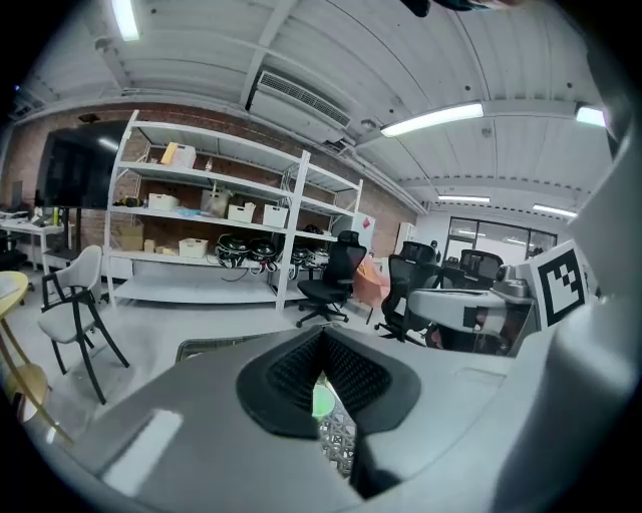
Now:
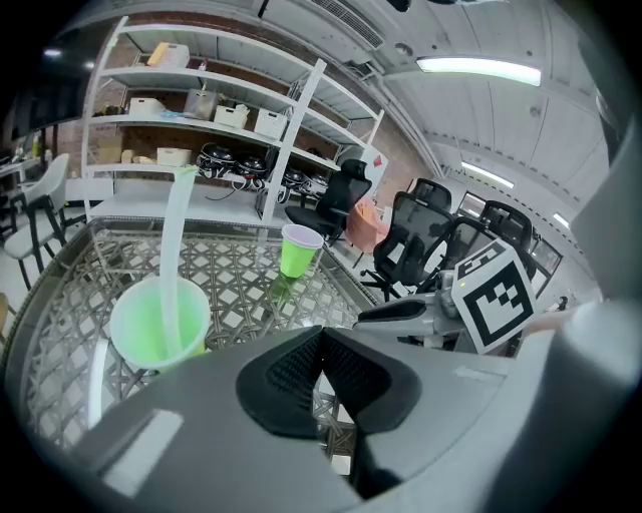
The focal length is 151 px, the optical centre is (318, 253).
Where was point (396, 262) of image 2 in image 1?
[403, 314]
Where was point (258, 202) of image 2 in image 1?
[269, 278]
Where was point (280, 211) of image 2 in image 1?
[292, 286]
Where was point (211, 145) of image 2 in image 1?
[226, 237]
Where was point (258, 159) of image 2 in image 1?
[268, 245]
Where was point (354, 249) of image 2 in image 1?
[363, 305]
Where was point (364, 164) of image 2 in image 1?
[357, 234]
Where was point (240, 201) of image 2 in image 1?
[254, 280]
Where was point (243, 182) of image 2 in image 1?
[259, 268]
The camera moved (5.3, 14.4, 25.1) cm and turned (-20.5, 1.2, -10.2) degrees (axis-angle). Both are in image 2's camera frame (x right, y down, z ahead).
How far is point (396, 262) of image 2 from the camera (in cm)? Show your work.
Match in image 1: (403, 314)
Lens distortion: too large to triangulate
Estimated depth ≈ 114.9 cm
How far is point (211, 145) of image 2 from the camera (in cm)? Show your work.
Match in image 1: (226, 237)
Lens distortion: too large to triangulate
Estimated depth ≈ 105.6 cm
